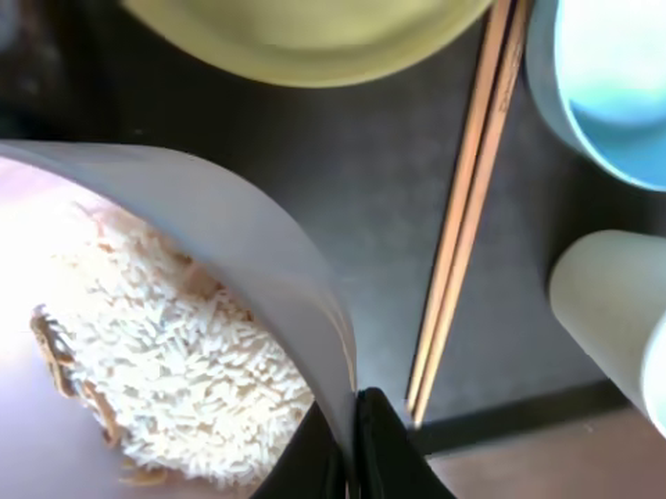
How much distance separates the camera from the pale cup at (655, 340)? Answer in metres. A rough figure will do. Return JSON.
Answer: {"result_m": 0.15}
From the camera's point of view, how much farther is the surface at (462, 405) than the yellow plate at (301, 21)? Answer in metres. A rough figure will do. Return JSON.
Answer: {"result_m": 0.06}
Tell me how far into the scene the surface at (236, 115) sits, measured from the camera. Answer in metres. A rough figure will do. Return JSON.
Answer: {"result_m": 0.20}
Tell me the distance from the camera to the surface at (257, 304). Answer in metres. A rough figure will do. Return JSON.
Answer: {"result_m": 0.07}
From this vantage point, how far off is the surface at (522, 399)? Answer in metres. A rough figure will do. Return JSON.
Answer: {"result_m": 0.25}
